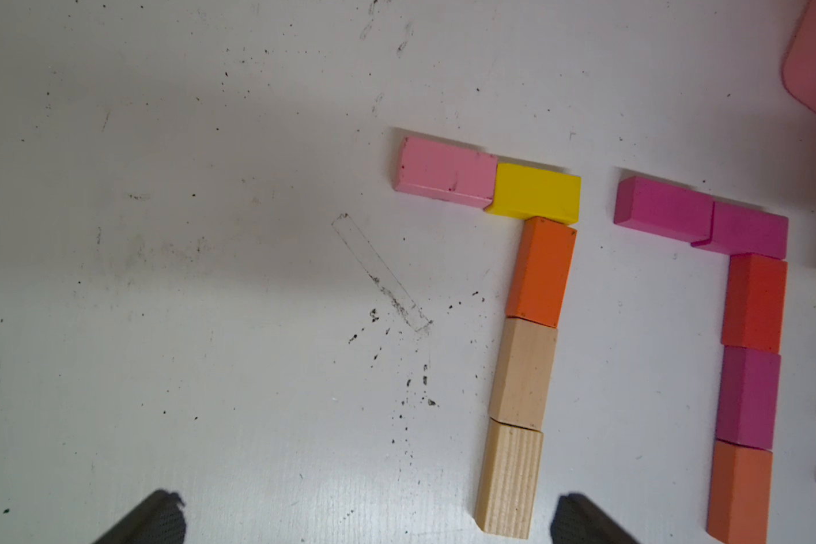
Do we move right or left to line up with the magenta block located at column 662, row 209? right
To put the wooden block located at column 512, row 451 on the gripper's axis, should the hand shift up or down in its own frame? down
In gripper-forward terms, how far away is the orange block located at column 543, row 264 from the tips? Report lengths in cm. 16
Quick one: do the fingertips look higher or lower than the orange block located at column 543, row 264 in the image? lower
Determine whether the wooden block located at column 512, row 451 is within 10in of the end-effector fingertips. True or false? true
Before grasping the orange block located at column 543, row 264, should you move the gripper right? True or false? true
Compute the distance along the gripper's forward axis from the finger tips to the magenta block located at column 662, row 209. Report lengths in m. 0.19
